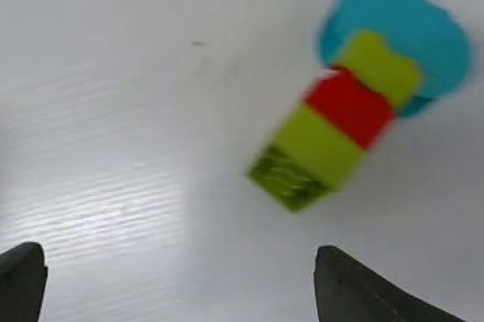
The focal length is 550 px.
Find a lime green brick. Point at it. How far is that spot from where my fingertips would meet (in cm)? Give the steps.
Where the fingertips would meet: at (176, 258), depth ≈ 14.9 cm
Lime green brick: at (389, 73), depth ≈ 20.6 cm
Forward = object depth − fingertip depth = 20.6 − 14.9 = 5.7 cm
Right of the fingertips ≈ 7.8 cm
Down from the fingertips ≈ -6.2 cm
Total distance = √(forward² + right² + down²) = √(5.7² + 7.8² + (-6.2)²) = 11.5 cm
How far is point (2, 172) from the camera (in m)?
0.287
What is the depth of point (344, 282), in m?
0.119
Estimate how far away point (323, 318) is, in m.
0.140
